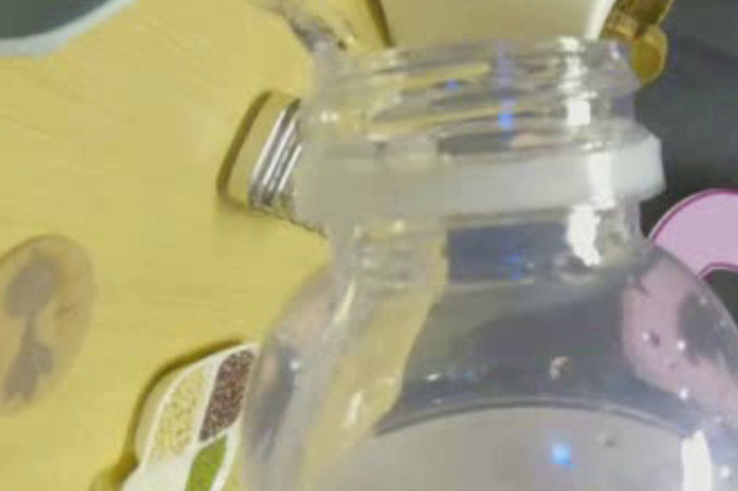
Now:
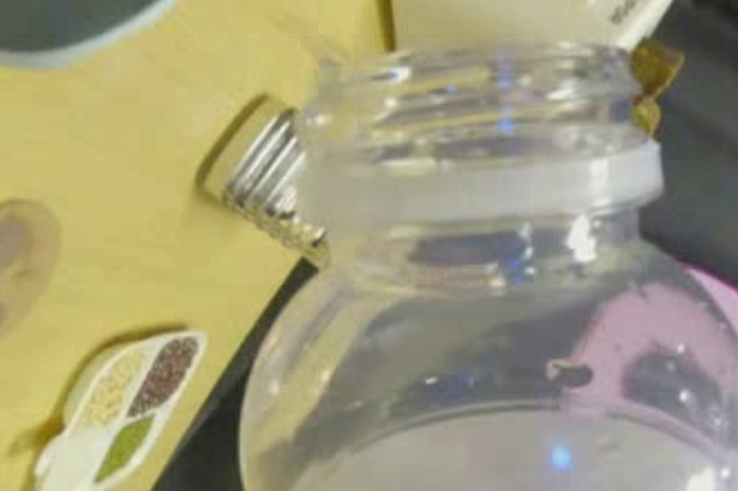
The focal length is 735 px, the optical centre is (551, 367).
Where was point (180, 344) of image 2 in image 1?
[237, 358]
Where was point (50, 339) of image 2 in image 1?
[105, 374]
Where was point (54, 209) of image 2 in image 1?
[80, 240]
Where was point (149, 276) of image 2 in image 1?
[191, 294]
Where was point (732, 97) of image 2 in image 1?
[732, 18]
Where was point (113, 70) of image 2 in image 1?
[105, 89]
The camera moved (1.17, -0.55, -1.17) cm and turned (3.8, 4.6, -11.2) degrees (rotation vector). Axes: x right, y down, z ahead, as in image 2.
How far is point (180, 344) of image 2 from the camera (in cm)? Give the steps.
Same point in image 1: (237, 358)
Lens distortion: too large to triangulate
Depth by eye: about 48.6 cm
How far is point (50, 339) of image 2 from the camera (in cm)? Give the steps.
Same point in image 1: (105, 374)
Lens distortion: too large to triangulate
Depth by eye: about 33.7 cm
